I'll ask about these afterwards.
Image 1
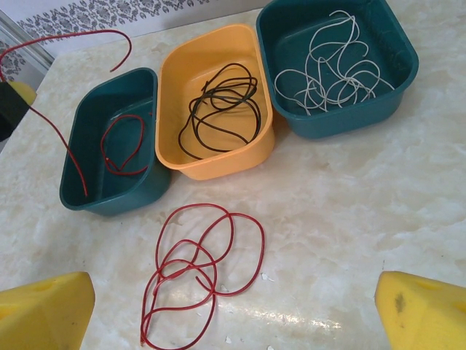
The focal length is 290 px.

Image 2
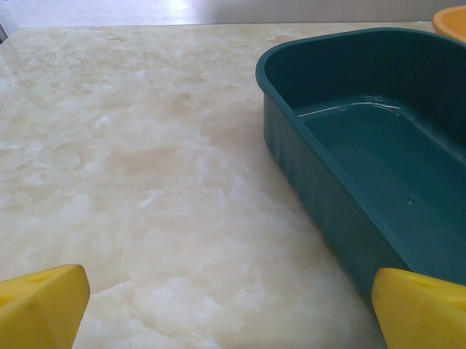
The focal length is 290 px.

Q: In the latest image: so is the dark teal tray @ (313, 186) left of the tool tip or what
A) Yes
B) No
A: B
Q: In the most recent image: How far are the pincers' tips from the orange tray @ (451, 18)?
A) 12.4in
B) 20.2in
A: A
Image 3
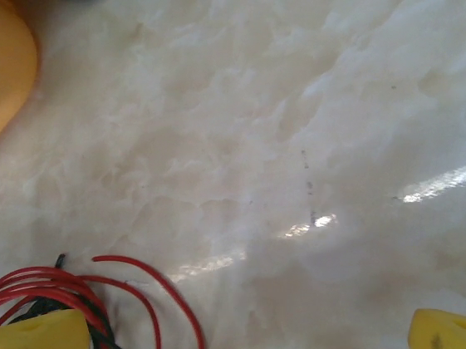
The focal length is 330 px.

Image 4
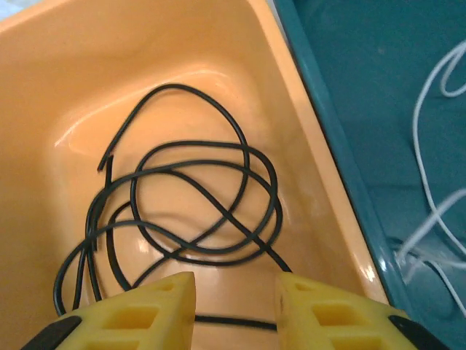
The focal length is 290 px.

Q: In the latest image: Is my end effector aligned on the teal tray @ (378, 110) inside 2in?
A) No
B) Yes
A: A
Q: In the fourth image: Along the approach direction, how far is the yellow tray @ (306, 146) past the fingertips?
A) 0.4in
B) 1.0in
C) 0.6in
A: B
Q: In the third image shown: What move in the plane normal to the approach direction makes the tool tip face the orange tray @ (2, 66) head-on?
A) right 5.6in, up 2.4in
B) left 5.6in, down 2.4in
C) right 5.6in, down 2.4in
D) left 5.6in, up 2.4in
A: D
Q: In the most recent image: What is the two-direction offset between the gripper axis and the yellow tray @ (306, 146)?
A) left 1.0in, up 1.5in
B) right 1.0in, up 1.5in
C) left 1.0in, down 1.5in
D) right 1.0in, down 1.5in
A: B
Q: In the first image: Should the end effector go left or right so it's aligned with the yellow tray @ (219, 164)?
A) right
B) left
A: B
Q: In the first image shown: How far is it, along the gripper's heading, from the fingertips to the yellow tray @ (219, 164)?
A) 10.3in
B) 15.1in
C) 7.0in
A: A
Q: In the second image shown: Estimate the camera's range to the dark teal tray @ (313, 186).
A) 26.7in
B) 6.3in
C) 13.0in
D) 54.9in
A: B
